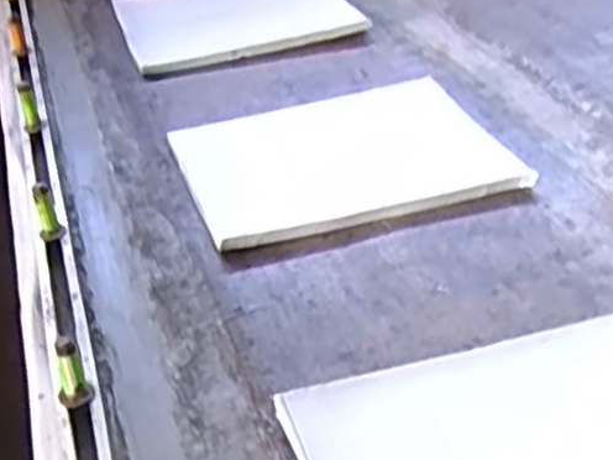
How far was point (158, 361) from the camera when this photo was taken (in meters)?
0.646

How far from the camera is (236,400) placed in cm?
61.4

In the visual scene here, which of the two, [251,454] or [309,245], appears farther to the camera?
[309,245]

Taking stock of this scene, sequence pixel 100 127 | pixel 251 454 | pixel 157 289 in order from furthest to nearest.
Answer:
pixel 100 127
pixel 157 289
pixel 251 454

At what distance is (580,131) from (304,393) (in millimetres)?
426

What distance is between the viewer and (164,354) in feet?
2.144

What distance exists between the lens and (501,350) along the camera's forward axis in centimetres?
62.0

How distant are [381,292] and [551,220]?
0.542ft

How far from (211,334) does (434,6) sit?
650 millimetres

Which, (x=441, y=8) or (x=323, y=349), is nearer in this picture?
(x=323, y=349)

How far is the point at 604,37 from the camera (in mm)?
1050

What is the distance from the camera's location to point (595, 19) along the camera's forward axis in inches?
43.05

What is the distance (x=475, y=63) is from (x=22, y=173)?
48.8 cm

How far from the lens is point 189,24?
3.714 feet

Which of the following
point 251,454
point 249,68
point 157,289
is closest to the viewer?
point 251,454

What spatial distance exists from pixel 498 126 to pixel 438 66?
14.3cm

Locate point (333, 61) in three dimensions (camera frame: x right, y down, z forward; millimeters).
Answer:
(28, -186, 1039)

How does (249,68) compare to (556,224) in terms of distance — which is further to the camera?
(249,68)

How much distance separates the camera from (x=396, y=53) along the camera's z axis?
1.052 metres

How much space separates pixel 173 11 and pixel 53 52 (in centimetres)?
15.9

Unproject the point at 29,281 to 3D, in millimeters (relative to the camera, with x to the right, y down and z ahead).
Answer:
(-216, 40, 720)

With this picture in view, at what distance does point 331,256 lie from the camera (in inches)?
29.29

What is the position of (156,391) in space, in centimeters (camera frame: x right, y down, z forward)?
(-10.1, 10.8, 62.5)
